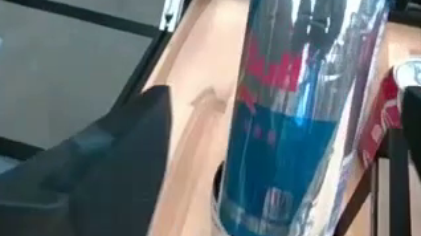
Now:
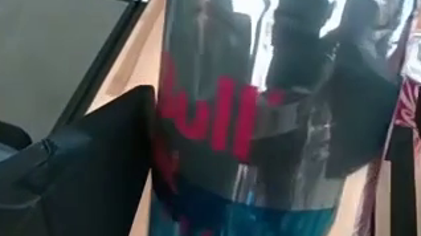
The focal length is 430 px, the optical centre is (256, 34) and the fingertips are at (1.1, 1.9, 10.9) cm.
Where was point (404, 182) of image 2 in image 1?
[400, 184]
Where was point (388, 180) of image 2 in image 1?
[388, 176]
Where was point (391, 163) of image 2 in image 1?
[389, 162]
